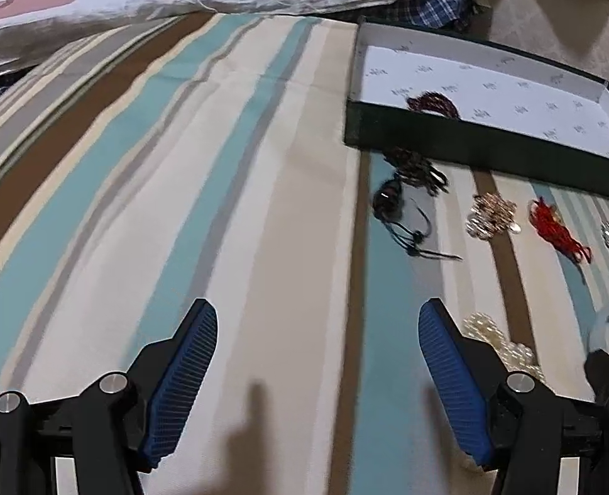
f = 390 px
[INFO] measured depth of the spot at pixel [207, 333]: 107 millimeters.
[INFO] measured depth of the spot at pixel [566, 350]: 162 millimeters.
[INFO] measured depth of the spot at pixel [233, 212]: 212 millimeters.
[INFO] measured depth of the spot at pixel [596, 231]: 219 millimeters.
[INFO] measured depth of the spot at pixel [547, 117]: 320 millimeters.
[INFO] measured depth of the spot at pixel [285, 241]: 202 millimeters.
